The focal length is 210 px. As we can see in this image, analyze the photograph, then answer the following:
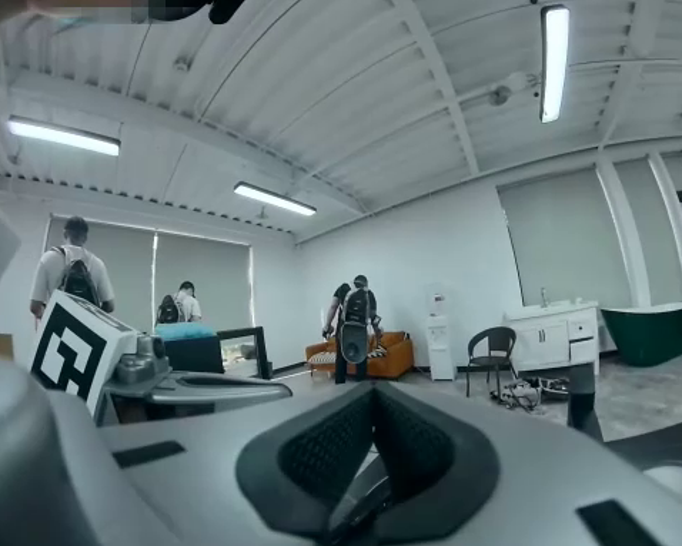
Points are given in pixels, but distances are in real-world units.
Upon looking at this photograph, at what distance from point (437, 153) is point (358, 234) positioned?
6.424 feet

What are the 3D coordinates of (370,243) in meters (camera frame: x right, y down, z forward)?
(0.507, -0.527, 3.717)

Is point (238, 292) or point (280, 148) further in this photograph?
point (238, 292)

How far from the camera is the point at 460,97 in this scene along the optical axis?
52.77 inches

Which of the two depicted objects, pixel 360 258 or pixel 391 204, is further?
pixel 360 258

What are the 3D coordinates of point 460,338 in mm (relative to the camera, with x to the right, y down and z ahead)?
(1638, 927, 2629)

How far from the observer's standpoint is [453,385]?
221.1cm

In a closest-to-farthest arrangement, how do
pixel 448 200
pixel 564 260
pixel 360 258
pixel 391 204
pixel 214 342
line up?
pixel 214 342, pixel 564 260, pixel 448 200, pixel 391 204, pixel 360 258

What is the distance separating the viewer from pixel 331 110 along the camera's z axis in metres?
1.754

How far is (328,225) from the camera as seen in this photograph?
4.218m

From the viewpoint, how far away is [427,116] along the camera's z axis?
1.784 m

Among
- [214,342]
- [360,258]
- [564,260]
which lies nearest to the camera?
[214,342]

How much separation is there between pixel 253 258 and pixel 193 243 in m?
1.141

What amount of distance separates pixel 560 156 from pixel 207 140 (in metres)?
4.251

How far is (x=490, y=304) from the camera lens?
7.927ft

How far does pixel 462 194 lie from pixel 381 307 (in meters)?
2.193

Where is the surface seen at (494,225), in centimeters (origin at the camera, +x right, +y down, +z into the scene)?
(206.9, -66.0, 244.3)

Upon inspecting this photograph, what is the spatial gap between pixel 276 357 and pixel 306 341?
76.7 cm

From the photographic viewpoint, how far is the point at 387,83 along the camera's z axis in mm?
1453

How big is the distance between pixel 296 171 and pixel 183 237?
8.003ft

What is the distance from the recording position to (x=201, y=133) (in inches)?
67.05

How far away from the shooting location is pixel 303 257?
4.852m

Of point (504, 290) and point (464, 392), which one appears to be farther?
point (504, 290)
